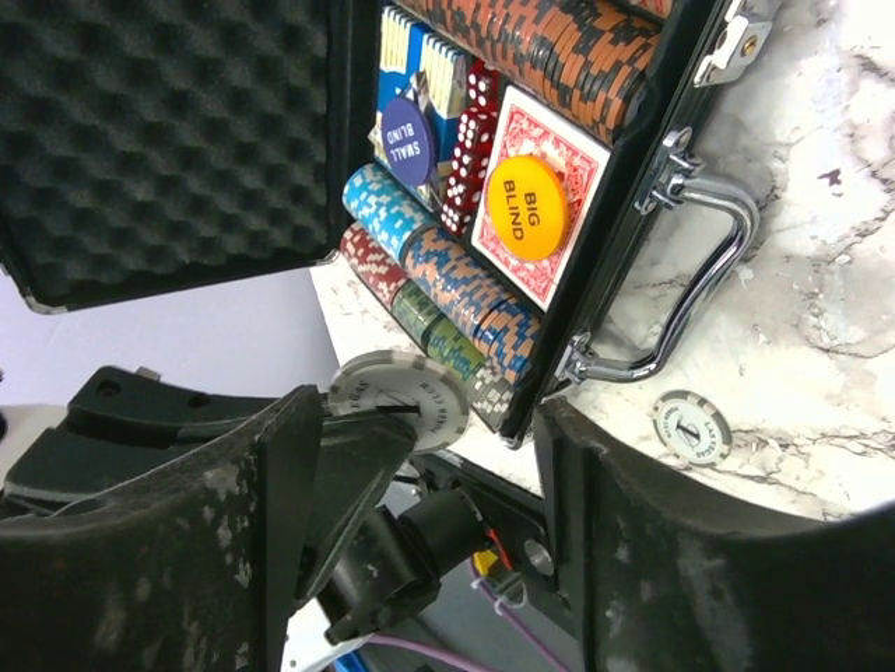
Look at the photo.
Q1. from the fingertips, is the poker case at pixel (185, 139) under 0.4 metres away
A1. Yes

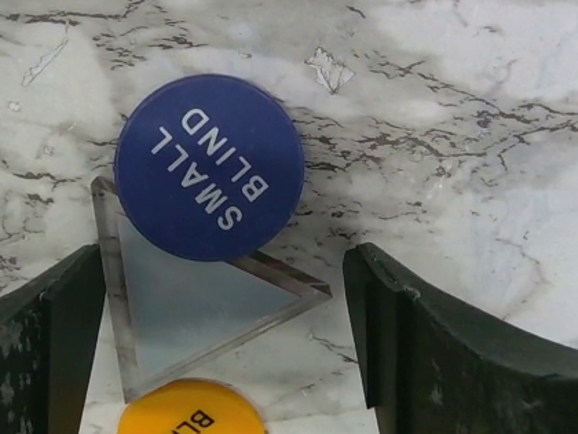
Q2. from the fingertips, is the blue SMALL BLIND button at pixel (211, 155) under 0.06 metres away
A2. Yes

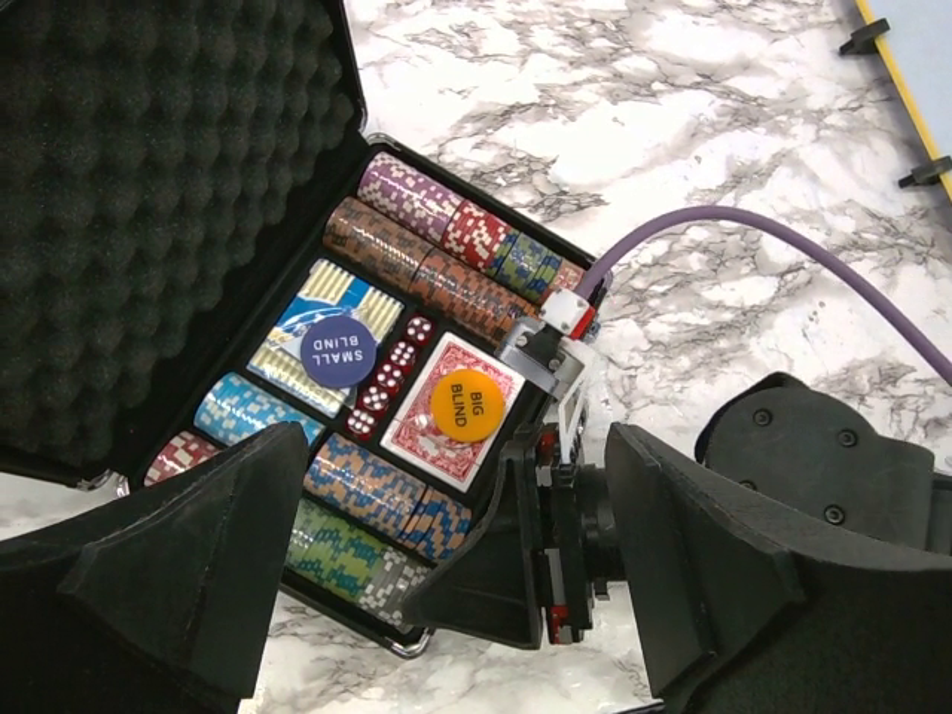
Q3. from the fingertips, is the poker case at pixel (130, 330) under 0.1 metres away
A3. No

